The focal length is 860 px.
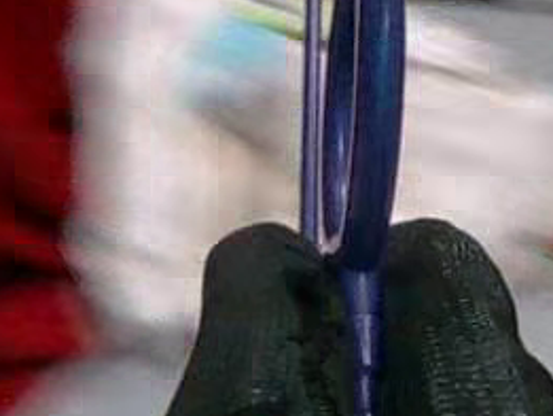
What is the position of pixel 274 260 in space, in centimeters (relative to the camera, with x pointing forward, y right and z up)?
(8.3, 0.0, -0.5)

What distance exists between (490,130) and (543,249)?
61mm

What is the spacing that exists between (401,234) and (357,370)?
19 mm

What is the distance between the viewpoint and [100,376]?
0.331 meters

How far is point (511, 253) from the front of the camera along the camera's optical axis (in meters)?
0.379

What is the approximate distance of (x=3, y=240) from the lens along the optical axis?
0.313 meters

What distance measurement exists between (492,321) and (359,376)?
0.013 meters

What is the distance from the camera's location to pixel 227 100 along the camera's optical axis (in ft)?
1.410

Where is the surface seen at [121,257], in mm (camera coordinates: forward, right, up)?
(363, -65, -21)

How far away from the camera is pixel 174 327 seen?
33.8cm

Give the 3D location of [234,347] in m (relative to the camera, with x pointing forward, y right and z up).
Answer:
(0.072, -0.004, -0.011)

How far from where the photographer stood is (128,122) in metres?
0.438

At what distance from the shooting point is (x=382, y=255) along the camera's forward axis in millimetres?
86

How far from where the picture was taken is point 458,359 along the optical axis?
68 millimetres

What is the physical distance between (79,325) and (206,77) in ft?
0.607

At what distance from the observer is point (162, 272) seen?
35.8 cm

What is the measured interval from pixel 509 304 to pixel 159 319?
271 millimetres
